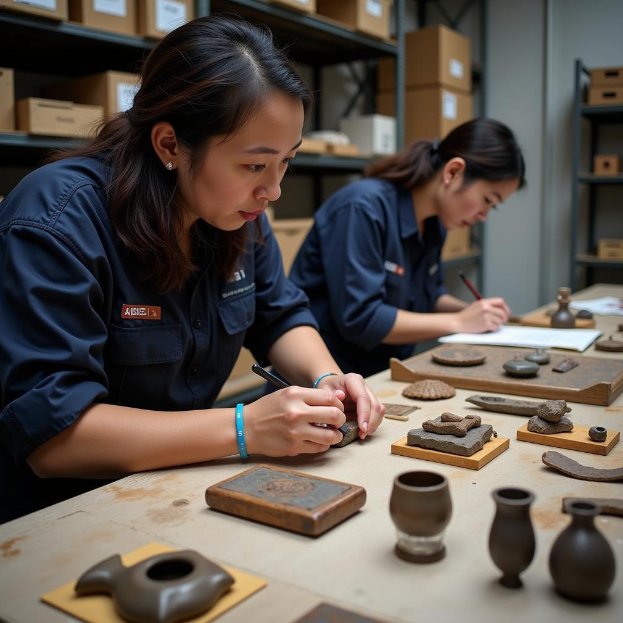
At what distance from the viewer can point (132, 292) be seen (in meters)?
1.20

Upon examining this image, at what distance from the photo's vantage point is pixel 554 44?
4747 millimetres

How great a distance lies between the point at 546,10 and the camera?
4.71m

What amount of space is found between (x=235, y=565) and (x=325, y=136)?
2905mm

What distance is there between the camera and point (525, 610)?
673mm

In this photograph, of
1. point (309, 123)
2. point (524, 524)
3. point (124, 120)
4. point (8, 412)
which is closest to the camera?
point (524, 524)

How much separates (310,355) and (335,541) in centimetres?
73

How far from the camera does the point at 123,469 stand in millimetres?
1046

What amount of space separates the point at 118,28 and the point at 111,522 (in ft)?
6.36

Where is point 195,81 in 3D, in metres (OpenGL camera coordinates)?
(-0.19, 0.39, -1.14)

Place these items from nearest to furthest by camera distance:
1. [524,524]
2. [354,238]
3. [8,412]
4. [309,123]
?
[524,524]
[8,412]
[354,238]
[309,123]

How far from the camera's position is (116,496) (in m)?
0.97

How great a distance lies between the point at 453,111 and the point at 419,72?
0.33m

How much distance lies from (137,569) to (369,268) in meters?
1.46

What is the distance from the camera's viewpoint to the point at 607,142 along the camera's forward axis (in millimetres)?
4742

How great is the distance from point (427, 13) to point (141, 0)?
329 centimetres

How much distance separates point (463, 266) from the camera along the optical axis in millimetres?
5235

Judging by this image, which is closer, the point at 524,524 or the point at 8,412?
the point at 524,524

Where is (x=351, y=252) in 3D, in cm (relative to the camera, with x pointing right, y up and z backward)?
(12, 18, -204)

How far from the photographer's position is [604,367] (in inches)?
62.0

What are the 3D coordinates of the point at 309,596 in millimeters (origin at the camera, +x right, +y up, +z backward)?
(-2, -295, -700)

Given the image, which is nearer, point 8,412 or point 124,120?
point 8,412

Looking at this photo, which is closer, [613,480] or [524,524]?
[524,524]
